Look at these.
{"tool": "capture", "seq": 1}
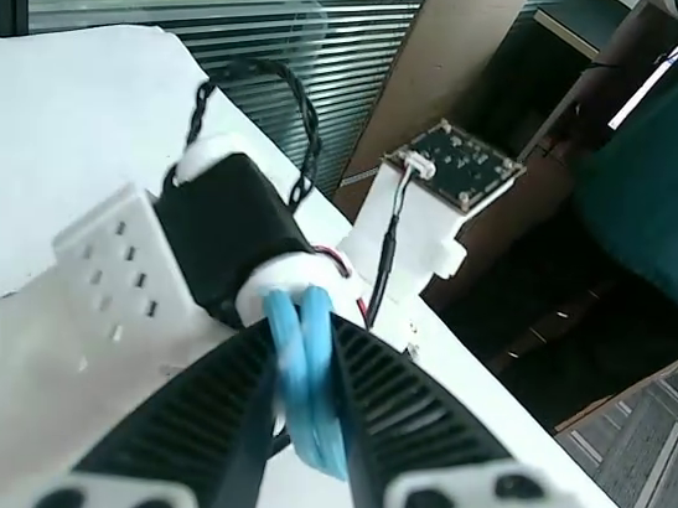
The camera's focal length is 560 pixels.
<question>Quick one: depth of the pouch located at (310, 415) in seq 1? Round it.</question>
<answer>Approx. 12 cm</answer>
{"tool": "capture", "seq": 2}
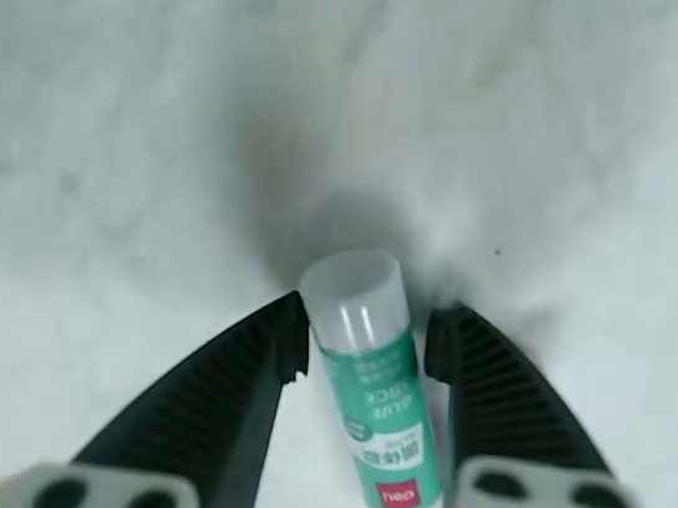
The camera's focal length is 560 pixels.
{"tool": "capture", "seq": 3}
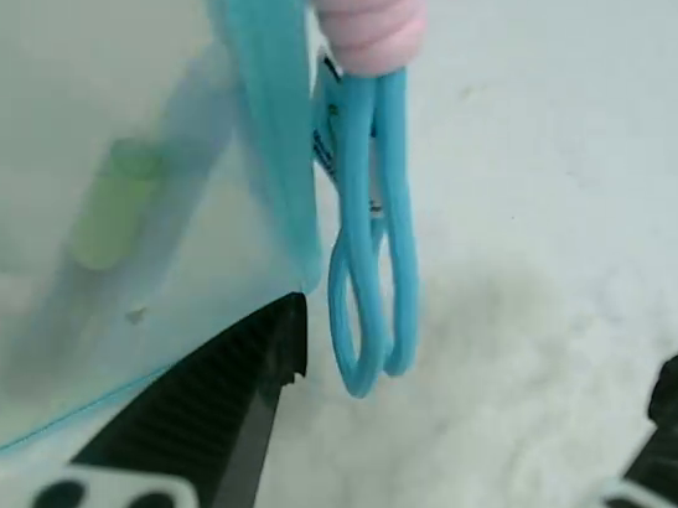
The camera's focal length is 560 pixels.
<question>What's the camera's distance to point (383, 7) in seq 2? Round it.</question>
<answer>Approx. 11 cm</answer>
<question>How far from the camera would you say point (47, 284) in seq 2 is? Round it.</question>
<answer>Approx. 15 cm</answer>
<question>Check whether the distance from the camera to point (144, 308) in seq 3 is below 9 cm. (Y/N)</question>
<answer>N</answer>
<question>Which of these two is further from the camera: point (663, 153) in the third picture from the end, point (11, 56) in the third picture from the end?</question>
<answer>Point (663, 153) in the third picture from the end</answer>
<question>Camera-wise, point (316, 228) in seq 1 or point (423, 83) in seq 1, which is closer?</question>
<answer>Point (316, 228) in seq 1</answer>
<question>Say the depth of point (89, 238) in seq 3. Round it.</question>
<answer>Approx. 24 cm</answer>
